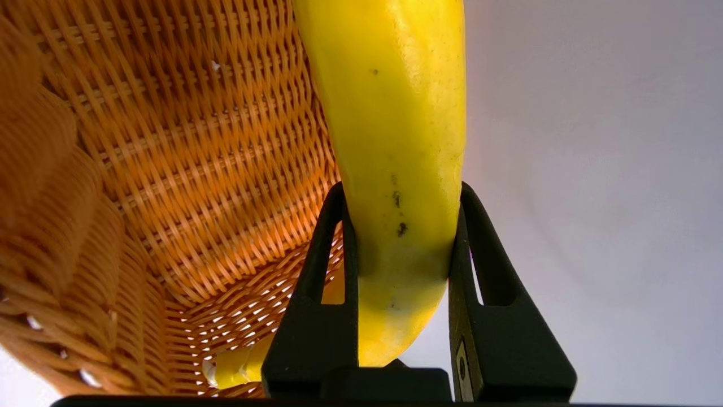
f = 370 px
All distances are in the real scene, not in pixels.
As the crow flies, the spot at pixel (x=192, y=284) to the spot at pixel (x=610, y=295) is 289 millimeters.
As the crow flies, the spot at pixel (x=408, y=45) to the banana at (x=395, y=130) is 17 millimeters.
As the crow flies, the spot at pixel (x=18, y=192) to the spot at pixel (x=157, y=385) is 86 millimeters.
